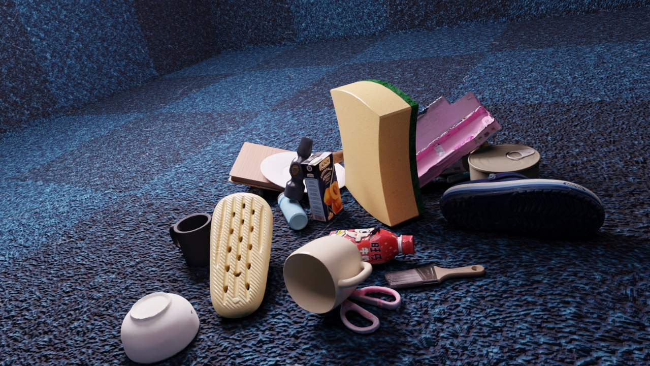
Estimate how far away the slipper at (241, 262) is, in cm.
81.5
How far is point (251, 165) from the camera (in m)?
1.139
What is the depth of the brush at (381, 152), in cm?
89.1
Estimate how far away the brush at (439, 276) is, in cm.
71.7
